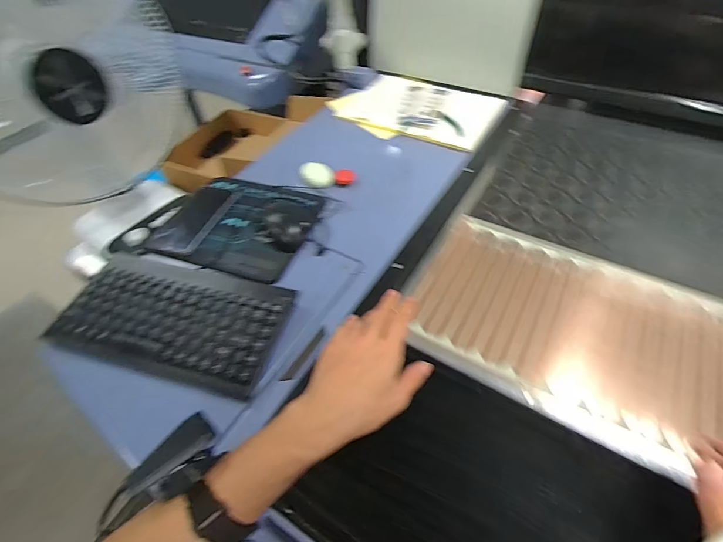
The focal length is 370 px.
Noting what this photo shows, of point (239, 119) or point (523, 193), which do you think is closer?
point (523, 193)

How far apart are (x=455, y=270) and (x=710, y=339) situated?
310 mm

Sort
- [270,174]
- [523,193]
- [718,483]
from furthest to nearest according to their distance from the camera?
[270,174], [523,193], [718,483]

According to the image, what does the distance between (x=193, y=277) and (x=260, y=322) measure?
0.13 meters

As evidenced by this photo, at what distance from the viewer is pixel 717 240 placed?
55.5cm

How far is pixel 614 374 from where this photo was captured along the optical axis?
1.407 feet

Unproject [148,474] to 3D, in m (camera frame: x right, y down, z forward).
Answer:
(-0.175, 0.167, 0.306)

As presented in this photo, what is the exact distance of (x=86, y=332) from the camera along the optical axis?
18.25 inches

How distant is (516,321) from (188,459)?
39.6 cm

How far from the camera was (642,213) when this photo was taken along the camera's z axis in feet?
2.01

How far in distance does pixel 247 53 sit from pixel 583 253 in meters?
1.42

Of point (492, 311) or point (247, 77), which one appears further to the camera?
point (247, 77)

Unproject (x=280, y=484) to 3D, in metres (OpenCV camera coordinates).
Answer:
(-0.067, 0.176, 0.308)

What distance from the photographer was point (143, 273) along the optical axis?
0.51 m

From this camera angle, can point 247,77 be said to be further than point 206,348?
Yes

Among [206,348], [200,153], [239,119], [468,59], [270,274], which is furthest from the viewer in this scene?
[239,119]

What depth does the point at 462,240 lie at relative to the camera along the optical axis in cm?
57.7

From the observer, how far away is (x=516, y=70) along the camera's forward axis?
2.782ft

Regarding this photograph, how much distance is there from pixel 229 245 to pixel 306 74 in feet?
4.09

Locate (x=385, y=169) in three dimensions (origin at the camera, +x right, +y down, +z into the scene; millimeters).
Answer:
(47, -200, 732)

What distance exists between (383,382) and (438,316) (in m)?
0.17

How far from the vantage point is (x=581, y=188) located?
0.66 metres

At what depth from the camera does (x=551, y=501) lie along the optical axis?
366mm
